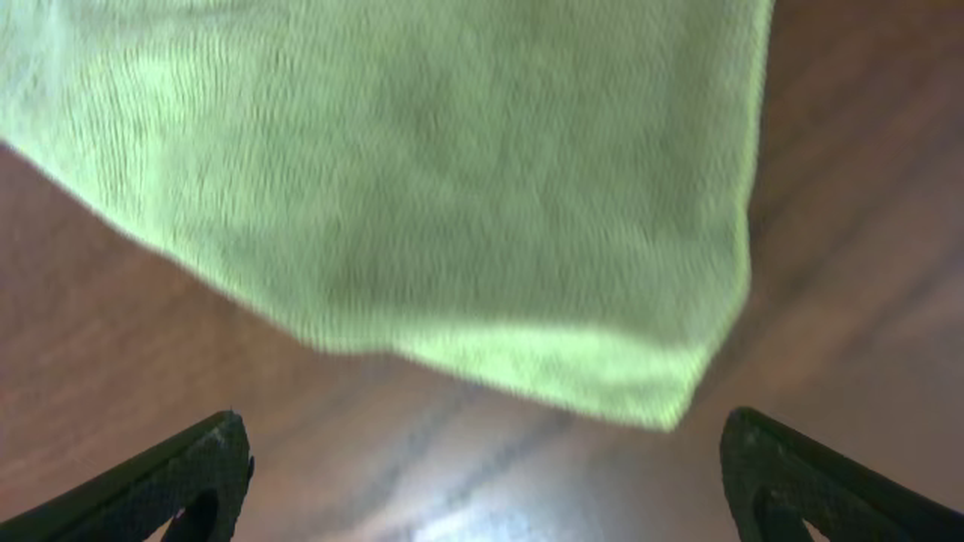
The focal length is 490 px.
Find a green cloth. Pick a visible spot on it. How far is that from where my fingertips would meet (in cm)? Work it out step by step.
Where the fingertips would meet: at (476, 448), depth ≈ 9.5 cm
Green cloth: at (443, 172), depth ≈ 15.1 cm
Forward = object depth - fingertip depth = 15.1 - 9.5 = 5.6 cm
Right of the fingertips ≈ -1.0 cm
Down from the fingertips ≈ -6.5 cm
Straight-line distance = √(forward² + right² + down²) = √(5.6² + (-1.0)² + (-6.5)²) = 8.6 cm
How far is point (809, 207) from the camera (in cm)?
13.9
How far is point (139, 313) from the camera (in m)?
0.174
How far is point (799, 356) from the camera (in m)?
0.141
